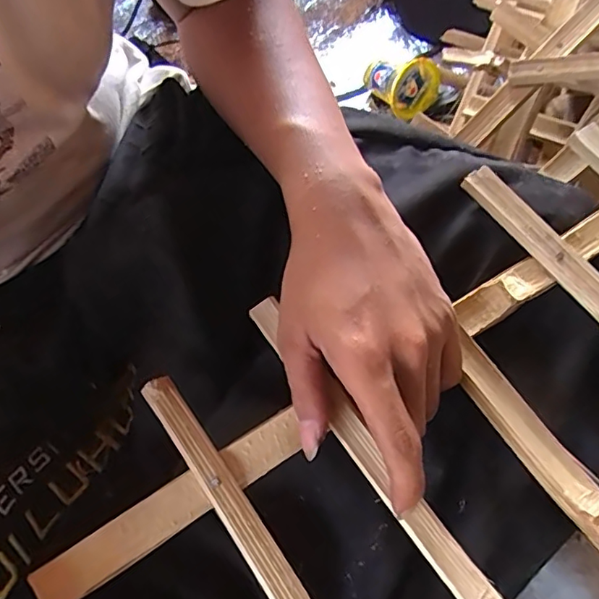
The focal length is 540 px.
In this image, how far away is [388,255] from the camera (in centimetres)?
27.6

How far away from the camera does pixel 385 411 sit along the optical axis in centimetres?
24.2

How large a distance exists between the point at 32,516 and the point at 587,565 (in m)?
0.382

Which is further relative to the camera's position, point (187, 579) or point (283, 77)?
point (283, 77)

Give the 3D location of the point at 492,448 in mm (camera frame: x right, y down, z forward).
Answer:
(106, 82, 298)

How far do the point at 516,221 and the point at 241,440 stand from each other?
20.7cm

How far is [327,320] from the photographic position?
0.261 m

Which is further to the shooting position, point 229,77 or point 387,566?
point 229,77

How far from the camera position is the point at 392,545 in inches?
12.09

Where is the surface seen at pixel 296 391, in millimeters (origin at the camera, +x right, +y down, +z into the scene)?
(-2, 48, 281)

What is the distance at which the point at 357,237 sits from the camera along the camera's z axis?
0.898ft

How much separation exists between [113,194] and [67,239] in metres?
0.046

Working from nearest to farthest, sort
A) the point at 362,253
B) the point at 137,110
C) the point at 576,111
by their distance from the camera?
the point at 362,253 → the point at 137,110 → the point at 576,111

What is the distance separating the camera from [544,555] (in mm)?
307

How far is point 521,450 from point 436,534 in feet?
0.208

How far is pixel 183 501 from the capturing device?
0.281 m

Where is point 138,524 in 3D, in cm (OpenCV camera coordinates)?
(-8.3, 11.6, 27.8)

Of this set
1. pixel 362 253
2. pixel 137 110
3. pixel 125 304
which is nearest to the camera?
pixel 362 253

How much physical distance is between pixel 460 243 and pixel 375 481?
0.512 feet

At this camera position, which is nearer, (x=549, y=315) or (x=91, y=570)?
(x=91, y=570)

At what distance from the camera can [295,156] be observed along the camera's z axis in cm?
29.7

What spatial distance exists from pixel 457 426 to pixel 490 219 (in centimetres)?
12.8

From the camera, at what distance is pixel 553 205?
0.335 m
